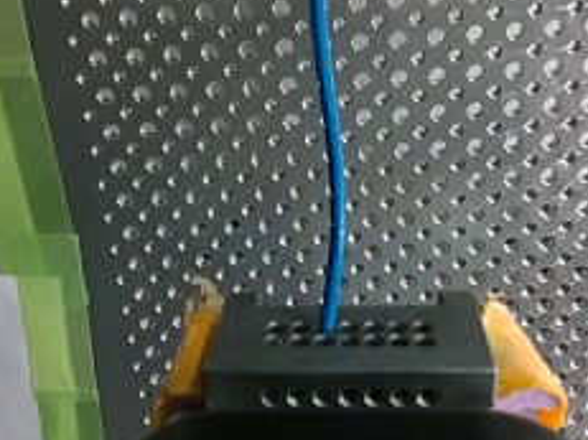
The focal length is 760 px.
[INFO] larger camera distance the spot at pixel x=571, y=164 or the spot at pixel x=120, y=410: the spot at pixel x=120, y=410
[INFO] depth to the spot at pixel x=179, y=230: 45 cm
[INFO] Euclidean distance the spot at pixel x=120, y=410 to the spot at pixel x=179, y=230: 13 cm
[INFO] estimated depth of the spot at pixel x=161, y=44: 41 cm
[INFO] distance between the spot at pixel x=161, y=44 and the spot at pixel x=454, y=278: 21 cm
